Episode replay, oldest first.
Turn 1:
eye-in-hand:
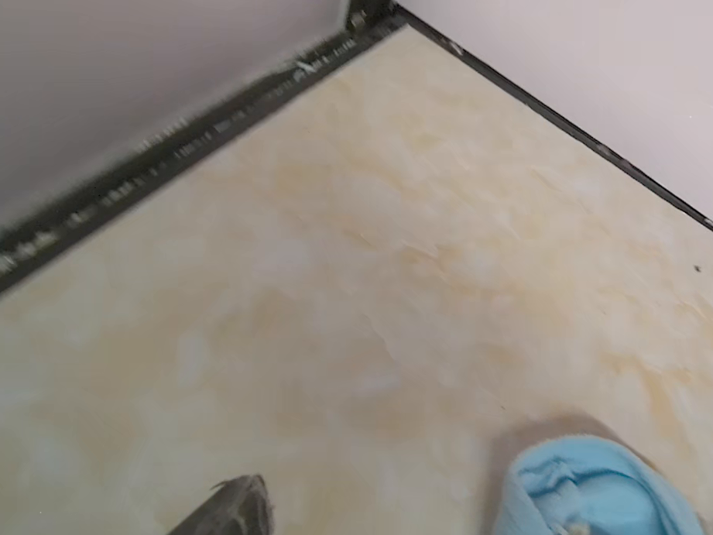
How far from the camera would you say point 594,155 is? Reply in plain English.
It's roughly 427 mm from the lens.
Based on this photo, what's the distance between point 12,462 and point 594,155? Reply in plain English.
About 412 mm apart.
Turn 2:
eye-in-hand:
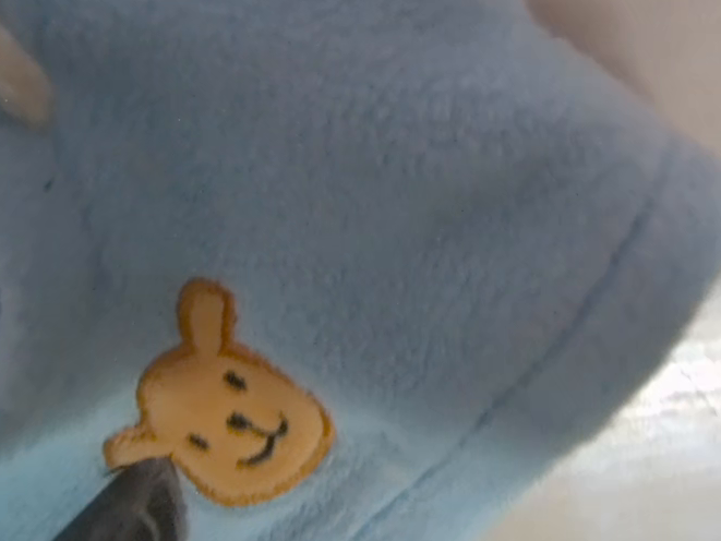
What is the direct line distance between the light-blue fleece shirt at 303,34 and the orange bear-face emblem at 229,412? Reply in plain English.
Close to 64 mm.
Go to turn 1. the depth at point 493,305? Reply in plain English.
I'd say 325 mm.
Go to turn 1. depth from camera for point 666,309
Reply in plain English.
The depth is 347 mm.
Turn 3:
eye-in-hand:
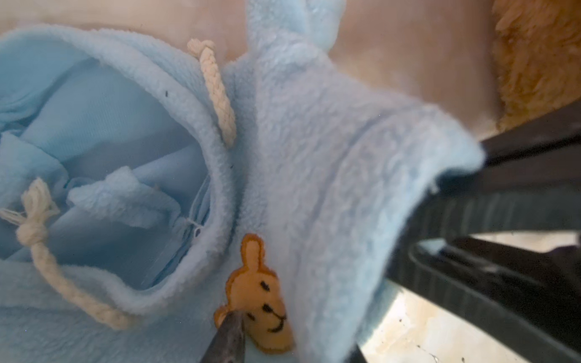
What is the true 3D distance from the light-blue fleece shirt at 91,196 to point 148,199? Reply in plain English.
About 18 mm, straight-line.
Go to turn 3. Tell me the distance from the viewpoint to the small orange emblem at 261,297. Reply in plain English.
93 mm or so.
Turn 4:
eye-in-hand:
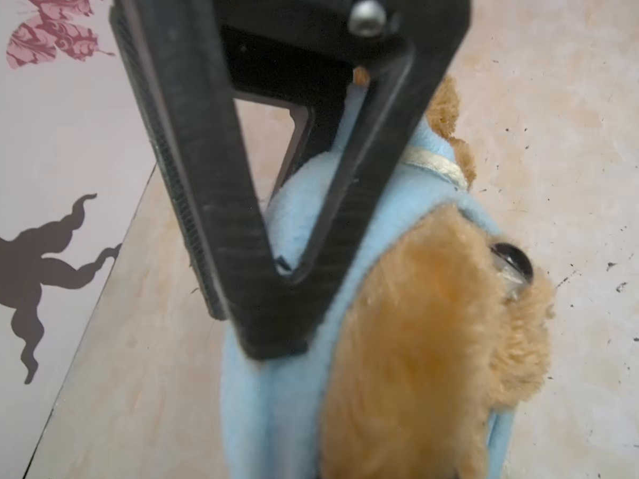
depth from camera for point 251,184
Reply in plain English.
The camera is 64 mm from point 251,184.
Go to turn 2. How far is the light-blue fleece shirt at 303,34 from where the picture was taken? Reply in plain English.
That's 86 mm.
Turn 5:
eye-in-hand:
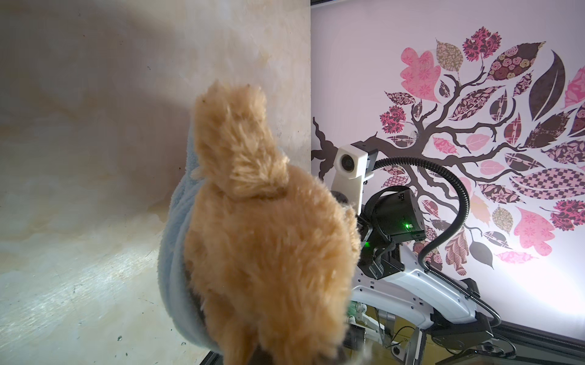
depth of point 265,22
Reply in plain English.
404 mm, roughly.
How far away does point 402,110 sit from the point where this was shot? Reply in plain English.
Approximately 676 mm.
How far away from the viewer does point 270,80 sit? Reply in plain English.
I'd say 430 mm.
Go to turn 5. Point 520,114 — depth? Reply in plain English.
It's 573 mm away.
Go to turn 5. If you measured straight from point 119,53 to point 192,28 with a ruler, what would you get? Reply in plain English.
99 mm or so.
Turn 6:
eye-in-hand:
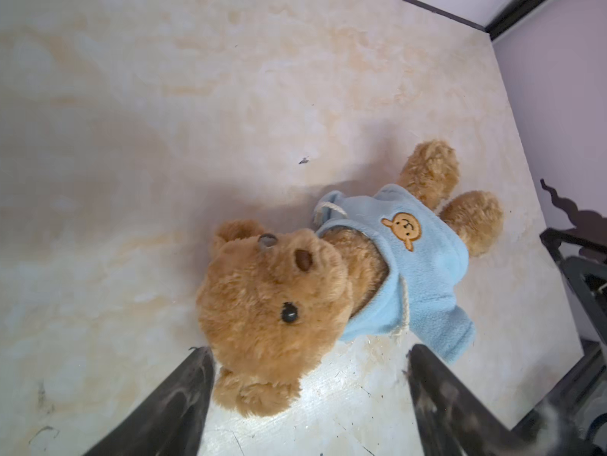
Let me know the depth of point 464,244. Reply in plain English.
Estimated at 254 mm.
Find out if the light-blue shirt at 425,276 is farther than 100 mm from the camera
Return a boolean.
True
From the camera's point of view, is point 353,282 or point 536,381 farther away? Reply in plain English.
Point 536,381 sits farther back.
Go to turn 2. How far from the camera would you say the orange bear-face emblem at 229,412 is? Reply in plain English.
Around 129 mm.
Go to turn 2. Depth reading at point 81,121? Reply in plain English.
Approximately 96 mm.
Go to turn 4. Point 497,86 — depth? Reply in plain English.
Estimated at 310 mm.
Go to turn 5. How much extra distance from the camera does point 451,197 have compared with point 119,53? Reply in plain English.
The gap is 487 mm.
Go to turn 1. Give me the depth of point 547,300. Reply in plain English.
The camera is 333 mm from point 547,300.
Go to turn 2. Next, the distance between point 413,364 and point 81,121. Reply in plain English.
I'd say 55 mm.
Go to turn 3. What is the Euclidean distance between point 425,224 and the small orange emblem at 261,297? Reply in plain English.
Around 55 mm, point to point.
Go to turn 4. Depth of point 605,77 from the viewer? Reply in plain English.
It's roughly 250 mm from the lens.
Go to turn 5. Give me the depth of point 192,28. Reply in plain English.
It's 245 mm away.
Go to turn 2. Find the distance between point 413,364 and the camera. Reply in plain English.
I'd say 111 mm.
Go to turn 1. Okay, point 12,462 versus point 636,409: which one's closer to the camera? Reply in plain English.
Point 12,462 is closer to the camera.
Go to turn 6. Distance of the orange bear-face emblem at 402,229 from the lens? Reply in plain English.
Its depth is about 249 mm.
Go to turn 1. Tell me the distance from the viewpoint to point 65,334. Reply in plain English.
279 mm from the camera.
